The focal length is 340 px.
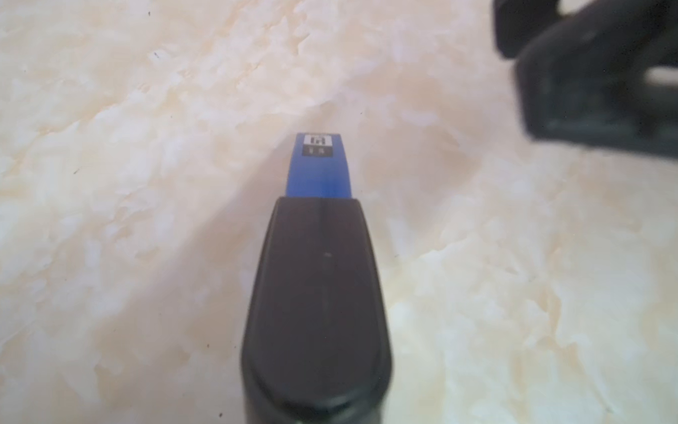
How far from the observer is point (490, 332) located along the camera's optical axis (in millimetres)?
171

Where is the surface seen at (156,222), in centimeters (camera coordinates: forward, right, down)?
(17.4, -9.9, 0.5)

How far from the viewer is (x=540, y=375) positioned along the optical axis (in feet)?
0.539

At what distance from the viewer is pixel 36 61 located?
0.217 m

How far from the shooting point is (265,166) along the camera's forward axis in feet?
0.655

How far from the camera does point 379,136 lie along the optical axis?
221mm

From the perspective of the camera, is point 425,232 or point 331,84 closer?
point 425,232

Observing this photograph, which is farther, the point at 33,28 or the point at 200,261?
the point at 33,28

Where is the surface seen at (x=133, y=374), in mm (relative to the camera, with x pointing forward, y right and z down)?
(140, -91, 67)

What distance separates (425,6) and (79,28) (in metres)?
0.276

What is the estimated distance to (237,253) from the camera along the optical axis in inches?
6.77

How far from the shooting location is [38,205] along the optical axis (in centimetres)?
17.0

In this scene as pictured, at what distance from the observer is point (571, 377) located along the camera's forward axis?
0.166m

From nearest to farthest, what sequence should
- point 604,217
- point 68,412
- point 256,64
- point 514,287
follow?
point 68,412 < point 514,287 < point 604,217 < point 256,64

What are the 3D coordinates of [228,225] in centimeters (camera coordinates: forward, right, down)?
(17.9, -6.1, 0.7)

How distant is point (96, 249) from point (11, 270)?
39 mm

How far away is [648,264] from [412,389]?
0.153 m

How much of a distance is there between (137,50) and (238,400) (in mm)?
231

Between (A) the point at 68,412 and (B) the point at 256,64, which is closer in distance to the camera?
(A) the point at 68,412

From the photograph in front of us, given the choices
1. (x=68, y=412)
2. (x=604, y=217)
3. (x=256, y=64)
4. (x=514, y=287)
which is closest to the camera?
(x=68, y=412)

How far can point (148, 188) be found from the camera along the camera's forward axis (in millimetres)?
183

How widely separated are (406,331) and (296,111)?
5.65 inches

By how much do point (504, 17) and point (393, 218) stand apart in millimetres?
114
